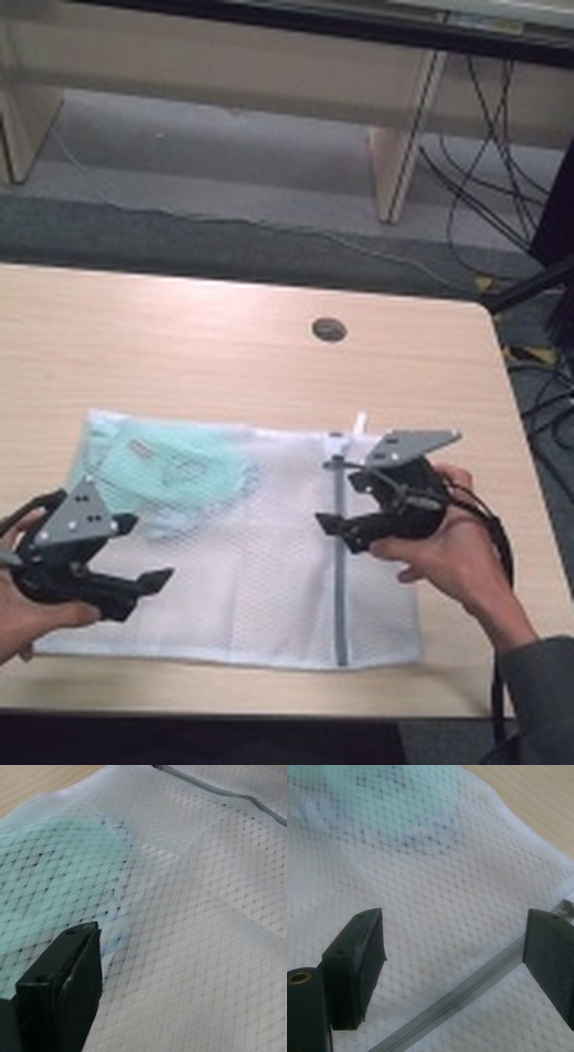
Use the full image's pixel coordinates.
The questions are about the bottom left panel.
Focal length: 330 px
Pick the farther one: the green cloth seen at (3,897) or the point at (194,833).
It would be the point at (194,833).
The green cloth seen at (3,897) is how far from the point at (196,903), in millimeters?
Best guess: 123 millimeters.
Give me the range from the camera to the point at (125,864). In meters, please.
Close to 0.237 meters.
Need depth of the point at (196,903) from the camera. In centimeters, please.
I'd estimate 22.1 centimeters.
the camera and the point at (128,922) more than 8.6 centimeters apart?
yep
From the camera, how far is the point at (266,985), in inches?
Estimated at 7.2 inches.
